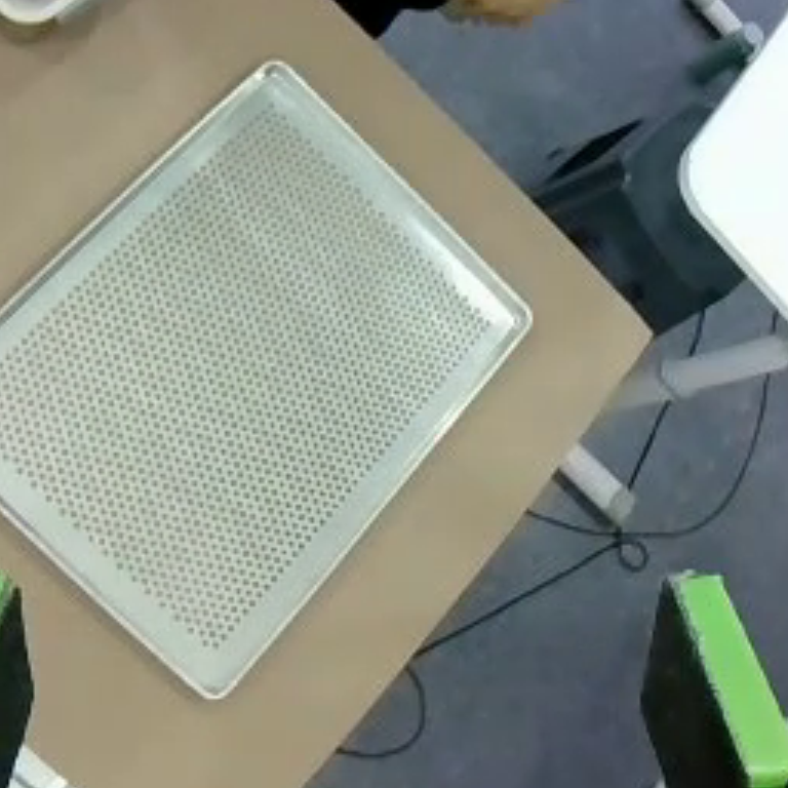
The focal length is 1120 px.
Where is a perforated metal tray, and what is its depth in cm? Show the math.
Position in the image: (223, 370)
Opposite edges: (54, 559), (417, 196)
Apparent size = sqrt((417 - 54)^2 + (559 - 196)^2) = 513 px
Physical size: about 40.5 cm
Distance = focal length * physical size / apparent size = 1120 * 40.5 / 513 = 88.4 cm
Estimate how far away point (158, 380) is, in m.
0.810
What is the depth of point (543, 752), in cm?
174.7
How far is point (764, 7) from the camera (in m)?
2.298
